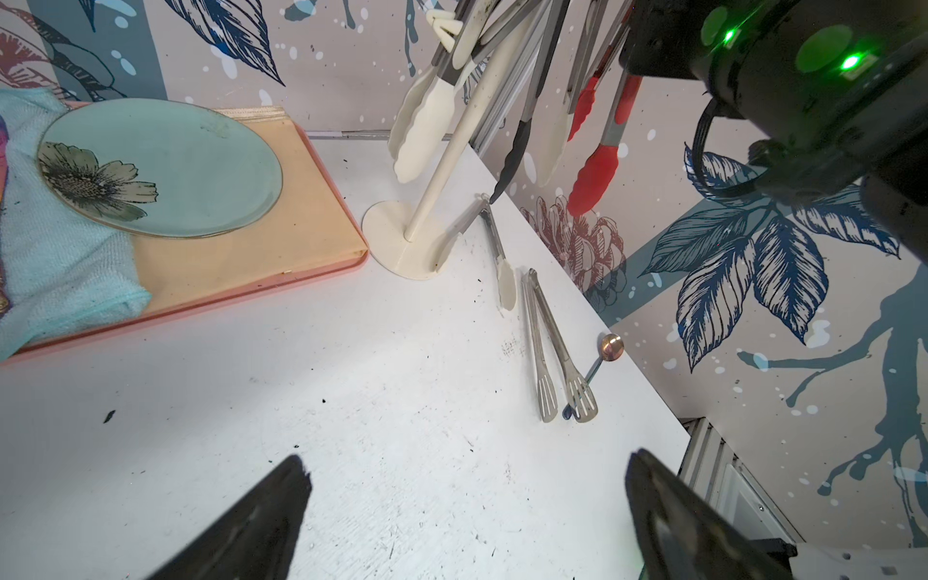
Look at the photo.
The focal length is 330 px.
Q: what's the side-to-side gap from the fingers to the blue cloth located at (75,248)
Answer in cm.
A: 33.0 centimetres left or so.
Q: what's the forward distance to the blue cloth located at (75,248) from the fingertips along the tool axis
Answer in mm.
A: Estimated 199 millimetres.
